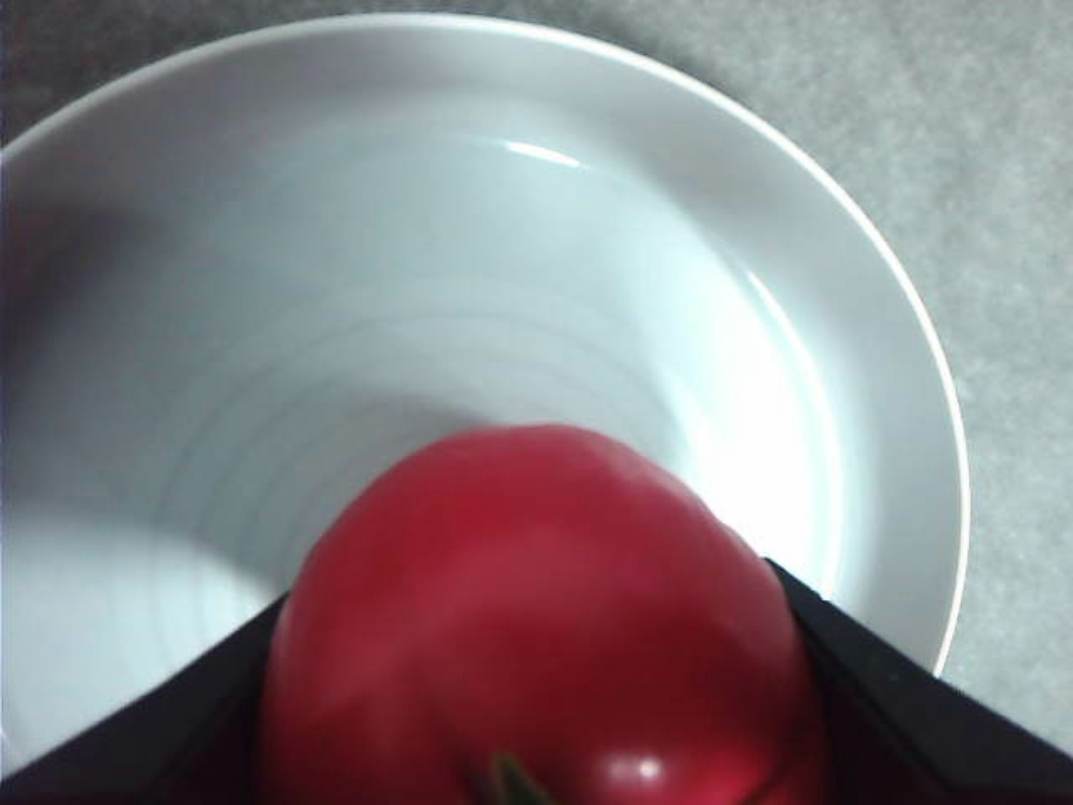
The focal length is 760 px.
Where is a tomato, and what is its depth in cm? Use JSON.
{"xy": [527, 596], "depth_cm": 7.9}
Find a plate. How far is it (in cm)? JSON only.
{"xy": [311, 250], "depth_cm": 11.4}
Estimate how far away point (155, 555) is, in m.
0.124
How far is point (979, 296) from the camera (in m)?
0.144
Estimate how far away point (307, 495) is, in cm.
12.7
